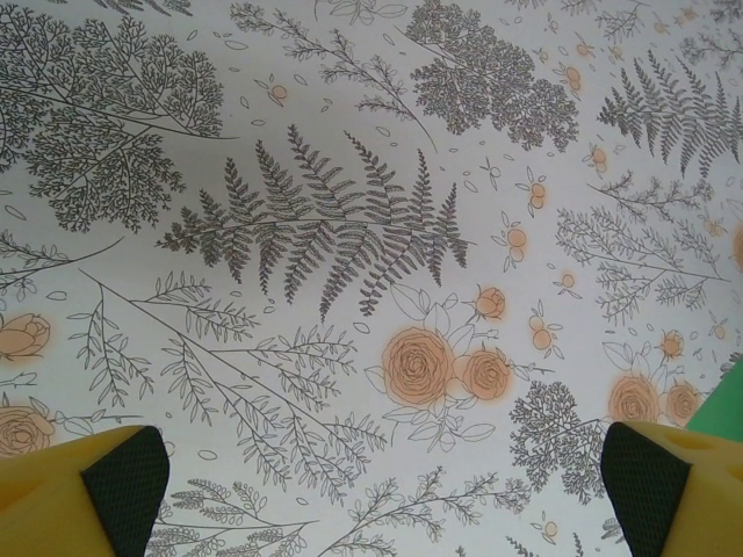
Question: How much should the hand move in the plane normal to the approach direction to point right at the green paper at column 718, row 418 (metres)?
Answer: It's 0.225 metres right and 0.141 metres down in the gripper's frame.

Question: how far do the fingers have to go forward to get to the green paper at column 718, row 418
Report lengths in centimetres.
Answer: It's 15.9 centimetres.

